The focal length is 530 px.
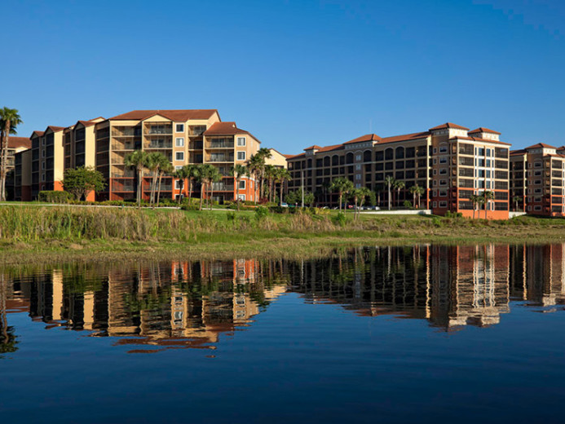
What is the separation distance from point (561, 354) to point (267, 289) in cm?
1200

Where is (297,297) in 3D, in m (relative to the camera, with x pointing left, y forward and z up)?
(-0.54, 19.41, -3.12)

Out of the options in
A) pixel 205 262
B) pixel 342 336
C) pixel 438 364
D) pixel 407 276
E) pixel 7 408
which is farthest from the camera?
pixel 205 262

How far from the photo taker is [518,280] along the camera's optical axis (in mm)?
24073

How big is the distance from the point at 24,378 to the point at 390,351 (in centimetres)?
724

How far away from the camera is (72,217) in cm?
4223

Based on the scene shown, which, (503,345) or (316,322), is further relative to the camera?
(316,322)

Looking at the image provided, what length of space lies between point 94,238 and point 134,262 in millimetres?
12102

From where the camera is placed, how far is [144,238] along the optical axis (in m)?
42.3

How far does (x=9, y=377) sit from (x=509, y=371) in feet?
31.0

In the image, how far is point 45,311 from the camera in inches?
648

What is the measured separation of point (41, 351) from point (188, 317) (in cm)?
424

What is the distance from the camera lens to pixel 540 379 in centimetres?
962

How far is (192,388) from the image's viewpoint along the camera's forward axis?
9.25 metres

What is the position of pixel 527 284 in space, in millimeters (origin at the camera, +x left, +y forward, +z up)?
(-10640, 22689, -3132)

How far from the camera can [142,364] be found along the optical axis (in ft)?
35.0

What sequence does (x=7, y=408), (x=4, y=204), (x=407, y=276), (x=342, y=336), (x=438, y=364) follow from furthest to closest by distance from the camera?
(x=4, y=204) > (x=407, y=276) > (x=342, y=336) > (x=438, y=364) > (x=7, y=408)

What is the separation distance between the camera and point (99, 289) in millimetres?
20654

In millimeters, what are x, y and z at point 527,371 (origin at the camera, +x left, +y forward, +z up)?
(-4738, 10104, -3079)

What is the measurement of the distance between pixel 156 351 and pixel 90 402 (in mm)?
3006

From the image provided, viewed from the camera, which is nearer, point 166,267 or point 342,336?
point 342,336

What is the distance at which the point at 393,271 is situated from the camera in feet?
90.7

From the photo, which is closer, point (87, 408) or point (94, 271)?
point (87, 408)
